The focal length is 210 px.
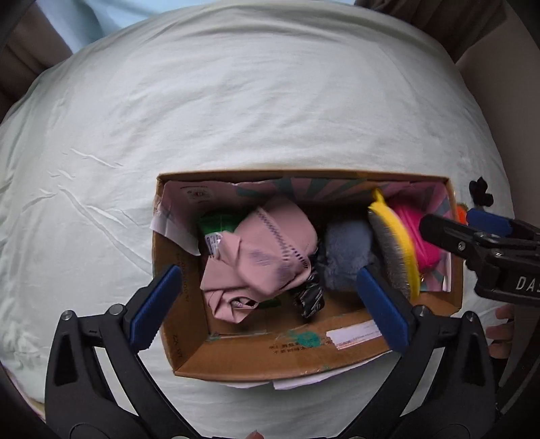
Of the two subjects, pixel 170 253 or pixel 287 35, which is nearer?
pixel 170 253

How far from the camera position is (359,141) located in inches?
11.33

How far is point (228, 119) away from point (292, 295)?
9.85 inches

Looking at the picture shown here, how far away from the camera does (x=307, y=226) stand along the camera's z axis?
0.622ft

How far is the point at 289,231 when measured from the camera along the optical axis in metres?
0.186

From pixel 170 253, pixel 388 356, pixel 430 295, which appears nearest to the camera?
pixel 170 253

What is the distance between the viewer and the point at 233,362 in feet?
0.480

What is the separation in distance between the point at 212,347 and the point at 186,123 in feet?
0.970

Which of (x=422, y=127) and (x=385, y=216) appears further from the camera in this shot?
(x=422, y=127)

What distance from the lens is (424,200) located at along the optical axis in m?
0.205

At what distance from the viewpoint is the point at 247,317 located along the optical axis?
8.69 inches

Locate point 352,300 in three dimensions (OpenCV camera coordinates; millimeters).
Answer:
(108, 117, 234)

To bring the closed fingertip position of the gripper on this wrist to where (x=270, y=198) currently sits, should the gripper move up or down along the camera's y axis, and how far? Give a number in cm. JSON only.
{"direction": "up", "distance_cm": 4.6}

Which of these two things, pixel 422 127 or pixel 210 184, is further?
pixel 422 127

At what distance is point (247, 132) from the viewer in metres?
0.275

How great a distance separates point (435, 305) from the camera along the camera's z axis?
17.0cm

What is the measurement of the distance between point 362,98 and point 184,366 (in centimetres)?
45.1

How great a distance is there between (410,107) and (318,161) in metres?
0.270

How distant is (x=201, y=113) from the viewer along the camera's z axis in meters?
0.277

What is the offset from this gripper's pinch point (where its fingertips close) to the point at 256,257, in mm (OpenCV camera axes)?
(-11, 6, 43)

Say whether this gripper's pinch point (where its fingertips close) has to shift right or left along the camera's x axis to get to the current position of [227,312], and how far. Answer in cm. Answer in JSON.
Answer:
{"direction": "left", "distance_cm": 3.9}

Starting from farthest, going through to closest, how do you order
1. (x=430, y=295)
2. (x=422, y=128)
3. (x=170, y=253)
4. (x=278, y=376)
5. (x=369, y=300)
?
(x=422, y=128), (x=430, y=295), (x=170, y=253), (x=278, y=376), (x=369, y=300)

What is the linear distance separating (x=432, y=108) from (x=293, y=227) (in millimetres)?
456

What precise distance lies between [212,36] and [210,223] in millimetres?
392

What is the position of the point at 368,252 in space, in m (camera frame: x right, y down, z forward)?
(0.100, 0.043, 0.189)

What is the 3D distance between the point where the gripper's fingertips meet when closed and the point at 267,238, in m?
0.050

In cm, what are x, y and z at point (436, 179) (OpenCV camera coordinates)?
(18.7, -3.4, 17.6)
